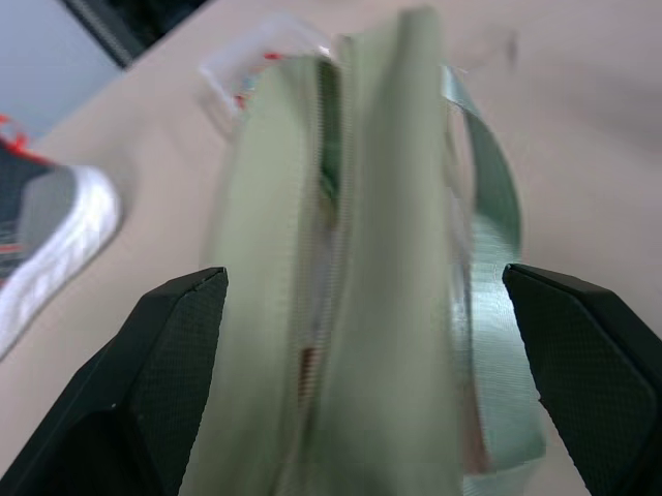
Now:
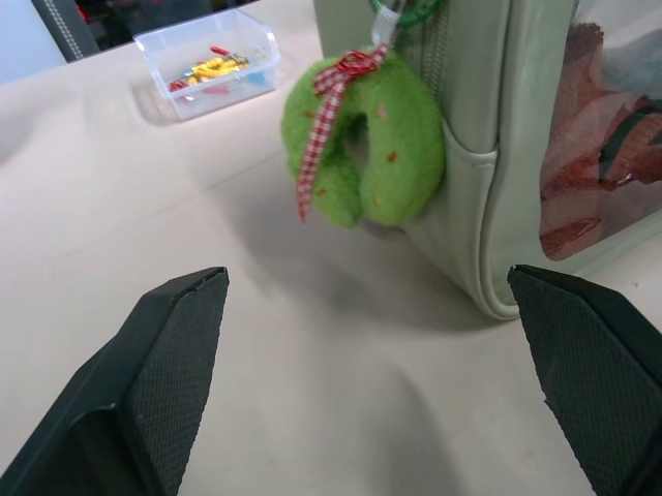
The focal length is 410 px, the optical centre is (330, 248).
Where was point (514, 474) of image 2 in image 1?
hidden
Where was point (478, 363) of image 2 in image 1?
hidden
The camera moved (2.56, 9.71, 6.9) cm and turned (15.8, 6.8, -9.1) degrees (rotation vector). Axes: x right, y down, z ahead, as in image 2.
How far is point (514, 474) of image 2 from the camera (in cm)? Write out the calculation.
Same point in image 1: hidden, so can't triangulate
Estimated depth ≈ 11.7 cm
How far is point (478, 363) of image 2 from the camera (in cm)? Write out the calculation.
Same point in image 1: hidden, so can't triangulate
Estimated depth ≈ 14.4 cm
